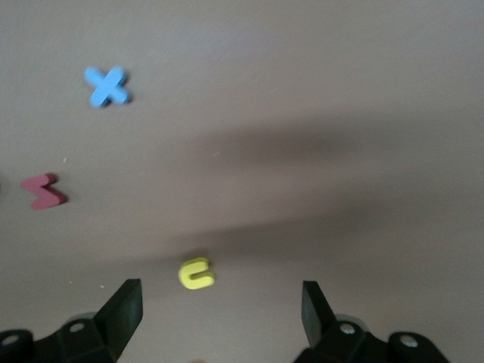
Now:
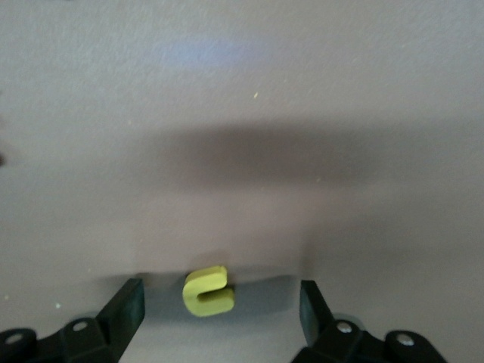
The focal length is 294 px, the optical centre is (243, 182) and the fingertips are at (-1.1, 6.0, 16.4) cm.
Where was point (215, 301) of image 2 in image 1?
[202, 278]
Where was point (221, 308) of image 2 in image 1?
[207, 283]
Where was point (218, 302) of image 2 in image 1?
[203, 278]
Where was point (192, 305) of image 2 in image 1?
[186, 281]
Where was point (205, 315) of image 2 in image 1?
[195, 288]
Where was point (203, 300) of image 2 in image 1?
[193, 278]
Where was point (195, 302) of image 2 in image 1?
[187, 279]
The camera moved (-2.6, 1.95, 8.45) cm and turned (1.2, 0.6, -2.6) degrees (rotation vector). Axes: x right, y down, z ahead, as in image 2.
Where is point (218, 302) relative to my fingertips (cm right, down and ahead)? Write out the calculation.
Match in image 1: (203, 278)
Lens distortion: small
Corrected for the turn = (203, 278) rotated by (-1.2, -0.6, 2.6) degrees = (195, 283)
Disparity in x = 195 - 218 = -23 px
Pixels from centre = 195 - 243 = -48 px
Depth = (focal length * move right - pixels from centre * move ahead) / disparity = (294 * (-2.6) - (-48) * 8.45) / (-23) = (-764.4 - (-405.6)) / (-23) = -358.8 / (-23) = 15.6 cm
Right of the camera = (x - centre x) * depth / focal length = (218 - 243) * 15.6 / 294 = -1.3 cm
Down from the camera = (y - centre y) * depth / focal length = (302 - 182) * 15.6 / 294 = 6.4 cm
From the fingertips = (right, down, depth) - fingertips = (-1.3, 6.4, 15.6) - (-1.1, 6.0, 16.4) = (-0.2, 0.4, -0.8) cm
Would closing now pinch that exact spot? yes
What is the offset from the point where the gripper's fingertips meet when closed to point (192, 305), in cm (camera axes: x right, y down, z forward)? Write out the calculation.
Match in image 1: (186, 281)
Lens distortion: small
Corrected for the turn = (186, 281) rotated by (-1.2, -0.6, 2.6) degrees = (178, 285)
Disparity in y = 285 - 305 = -20 px
Pixels from centre = 285 - 182 = 103 px
Depth = (focal length * move down - pixels from centre * move ahead) / disparity = (294 * 1.95 - 103 * 8.45) / (-20) = (573.3 - 870.35) / (-20) = -297.05 / (-20) = 14.9 cm
Right of the camera = (x - centre x) * depth / focal length = (192 - 243) * 14.9 / 294 = -2.6 cm
Down from the camera = (y - centre y) * depth / focal length = (305 - 182) * 14.9 / 294 = 6.2 cm
From the fingertips = (right, down, depth) - fingertips = (-2.6, 6.2, 14.9) - (-1.1, 6.0, 16.4) = (-1.5, 0.2, -1.5) cm
Would closing now pinch that exact spot? yes
